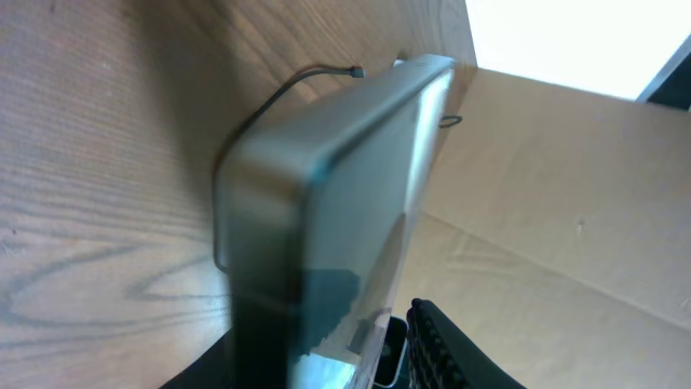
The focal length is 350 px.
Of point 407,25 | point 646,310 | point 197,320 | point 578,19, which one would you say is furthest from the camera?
point 646,310

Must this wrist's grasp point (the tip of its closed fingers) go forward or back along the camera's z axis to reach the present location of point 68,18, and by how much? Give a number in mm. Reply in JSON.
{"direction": "forward", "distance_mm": 103}

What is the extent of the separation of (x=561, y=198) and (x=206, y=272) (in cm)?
76.6

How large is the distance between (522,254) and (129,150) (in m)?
0.814

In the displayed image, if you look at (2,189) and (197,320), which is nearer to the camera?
(2,189)

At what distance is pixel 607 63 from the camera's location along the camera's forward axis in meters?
0.676

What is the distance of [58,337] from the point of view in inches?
10.60

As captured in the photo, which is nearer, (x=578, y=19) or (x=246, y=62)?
(x=246, y=62)

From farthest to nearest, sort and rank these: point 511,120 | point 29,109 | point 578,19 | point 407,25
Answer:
point 511,120, point 578,19, point 407,25, point 29,109

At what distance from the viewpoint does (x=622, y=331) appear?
712 millimetres

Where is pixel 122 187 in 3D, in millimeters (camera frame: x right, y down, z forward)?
(-171, -6, 263)

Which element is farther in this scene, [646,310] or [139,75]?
[646,310]

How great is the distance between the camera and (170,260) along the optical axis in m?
0.329

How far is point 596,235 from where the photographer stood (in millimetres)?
754

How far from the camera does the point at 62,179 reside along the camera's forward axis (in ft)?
0.746

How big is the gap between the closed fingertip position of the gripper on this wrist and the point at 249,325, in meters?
0.056

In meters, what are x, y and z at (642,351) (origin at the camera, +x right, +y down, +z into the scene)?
(0.587, 0.312, 0.693)

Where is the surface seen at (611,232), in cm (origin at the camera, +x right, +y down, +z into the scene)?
(56.2, 8.0, 74.2)

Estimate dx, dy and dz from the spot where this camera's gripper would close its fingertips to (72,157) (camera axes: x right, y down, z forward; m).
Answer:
(-0.180, -0.059, 0.132)

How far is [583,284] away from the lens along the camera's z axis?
75.3 cm

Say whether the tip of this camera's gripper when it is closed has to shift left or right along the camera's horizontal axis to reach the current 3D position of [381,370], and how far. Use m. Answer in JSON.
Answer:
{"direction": "right", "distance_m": 0.021}

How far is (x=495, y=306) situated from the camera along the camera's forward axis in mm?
825

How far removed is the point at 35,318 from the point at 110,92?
0.171 meters

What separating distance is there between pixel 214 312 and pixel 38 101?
29.0 cm

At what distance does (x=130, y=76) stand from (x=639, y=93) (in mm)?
914

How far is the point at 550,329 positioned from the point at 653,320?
186mm

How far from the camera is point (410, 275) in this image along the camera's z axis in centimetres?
92.6
